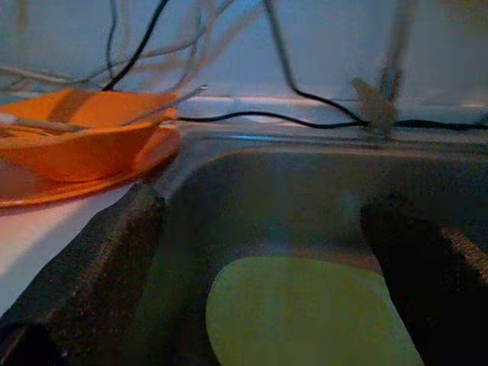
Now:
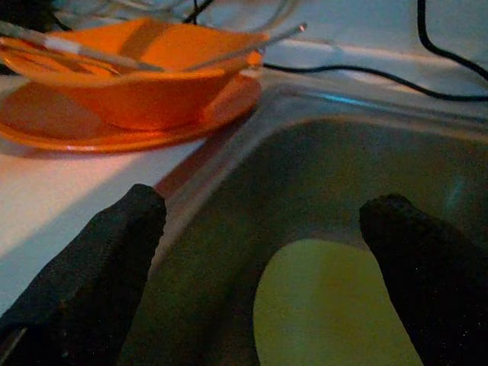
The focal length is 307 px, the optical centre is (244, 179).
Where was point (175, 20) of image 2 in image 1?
[95, 89]
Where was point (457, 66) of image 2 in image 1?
[322, 104]
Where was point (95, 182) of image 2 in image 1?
[48, 226]
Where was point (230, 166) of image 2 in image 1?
[166, 196]
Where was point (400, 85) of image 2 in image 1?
[288, 121]
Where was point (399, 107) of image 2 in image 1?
[289, 137]
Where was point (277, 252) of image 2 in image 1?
[218, 274]
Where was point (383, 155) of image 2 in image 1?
[286, 174]
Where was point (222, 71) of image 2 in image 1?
[147, 124]
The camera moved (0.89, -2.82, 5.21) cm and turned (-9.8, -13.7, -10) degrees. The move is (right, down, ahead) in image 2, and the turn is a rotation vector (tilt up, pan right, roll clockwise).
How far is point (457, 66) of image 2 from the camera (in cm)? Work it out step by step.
In image 1: (322, 104)
Lens distortion: small
Corrected for the turn = (322, 104) rotated by (9.8, 13.7, 10) degrees = (434, 59)
Parallax in x = 434 - 457 = -23 px
Pixels from centre = 434 - 244 = 190 px
Depth = (focal length * move right - pixels from centre * move ahead) / parallax = (307 * 0.89 - 190 * 5.21) / (-23) = (273.23 - 989.9) / (-23) = -716.67 / (-23) = 31.2 cm
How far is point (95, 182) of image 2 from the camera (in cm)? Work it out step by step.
In image 1: (48, 226)
Lens distortion: small
Corrected for the turn = (48, 226) rotated by (9.8, 13.7, 10) degrees = (139, 146)
Parallax in x = 139 - 95 = 44 px
Pixels from centre = 139 - 244 = -105 px
Depth = (focal length * move right - pixels from centre * move ahead) / parallax = (307 * 0.89 - (-105) * 5.21) / 44 = (273.23 - (-547.05)) / 44 = 820.28 / 44 = 18.6 cm
